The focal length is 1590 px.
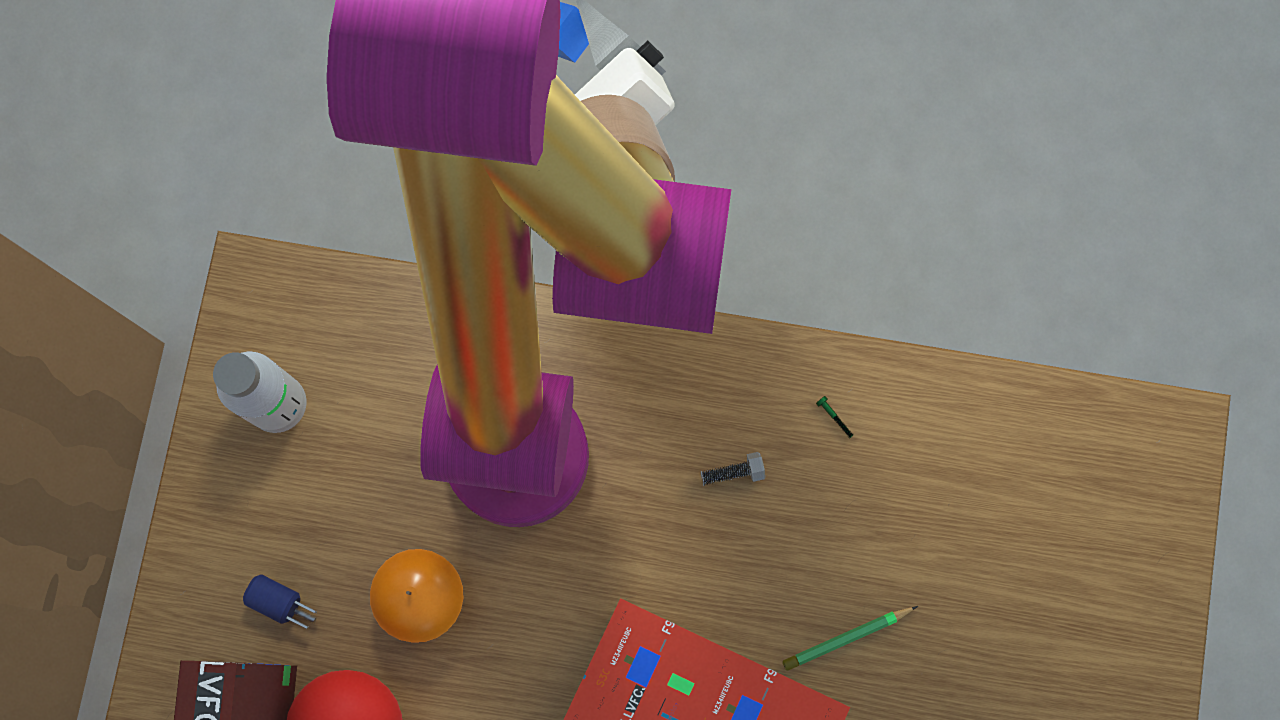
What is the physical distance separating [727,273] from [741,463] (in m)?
0.778

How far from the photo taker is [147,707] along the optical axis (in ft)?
3.932

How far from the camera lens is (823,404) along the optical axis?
4.029ft

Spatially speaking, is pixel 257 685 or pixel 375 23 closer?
pixel 375 23

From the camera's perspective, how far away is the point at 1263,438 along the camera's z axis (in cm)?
191.9

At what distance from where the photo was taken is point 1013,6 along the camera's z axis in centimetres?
203.3

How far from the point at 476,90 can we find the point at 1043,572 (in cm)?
69.8

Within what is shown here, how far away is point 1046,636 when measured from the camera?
47.16 inches

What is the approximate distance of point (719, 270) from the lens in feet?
2.824

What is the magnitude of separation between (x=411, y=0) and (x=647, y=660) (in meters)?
0.614

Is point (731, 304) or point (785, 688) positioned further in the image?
point (731, 304)

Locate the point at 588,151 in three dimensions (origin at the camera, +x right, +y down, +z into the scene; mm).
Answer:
(-25, -102, 781)

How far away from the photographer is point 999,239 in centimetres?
197.3

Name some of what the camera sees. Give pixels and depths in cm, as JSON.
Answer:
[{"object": "bolt", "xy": [736, 470], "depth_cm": 121.2}, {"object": "bottle", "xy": [259, 391], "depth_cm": 113.9}]

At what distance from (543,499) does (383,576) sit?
130 millimetres

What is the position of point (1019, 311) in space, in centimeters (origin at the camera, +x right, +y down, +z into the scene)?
(46.6, -6.0, 195.5)

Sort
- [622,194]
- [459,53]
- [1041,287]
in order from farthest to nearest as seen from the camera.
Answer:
1. [1041,287]
2. [622,194]
3. [459,53]

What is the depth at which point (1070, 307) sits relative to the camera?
1955 mm
